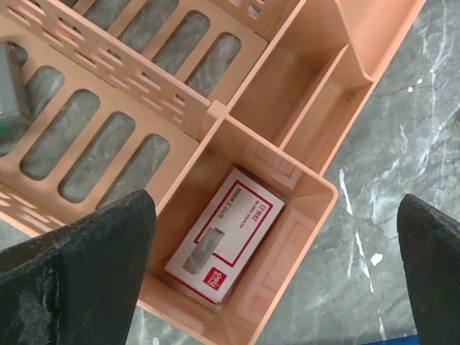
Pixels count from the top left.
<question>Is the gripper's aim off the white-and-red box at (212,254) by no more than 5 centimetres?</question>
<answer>No</answer>
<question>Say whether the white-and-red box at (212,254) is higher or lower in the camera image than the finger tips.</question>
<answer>The white-and-red box at (212,254) is lower in the camera image.</answer>
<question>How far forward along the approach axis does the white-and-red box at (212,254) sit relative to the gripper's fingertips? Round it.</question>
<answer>The remaining forward travel before the fingers are even with the white-and-red box at (212,254) is 3 centimetres.</answer>
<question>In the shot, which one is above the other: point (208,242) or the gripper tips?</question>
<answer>The gripper tips appear above point (208,242) in the shot.</answer>
